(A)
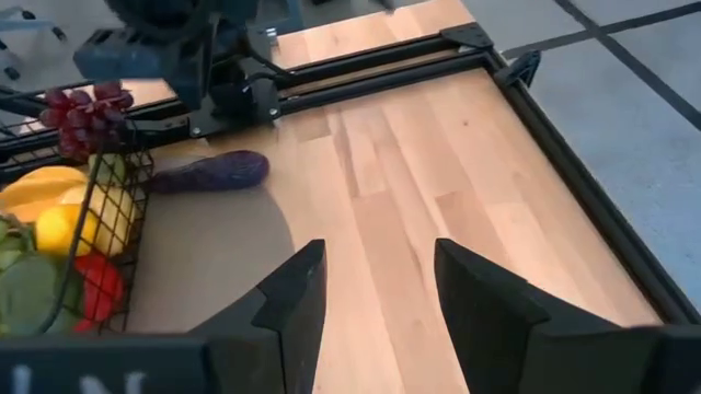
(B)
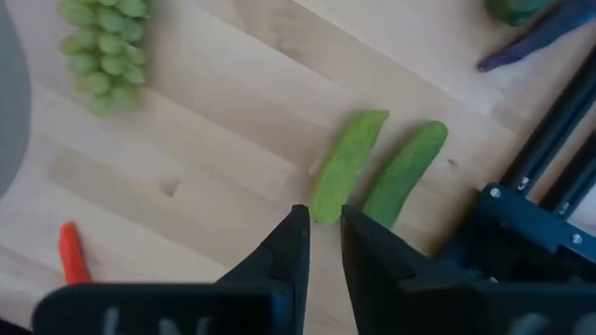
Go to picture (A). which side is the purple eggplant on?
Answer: left
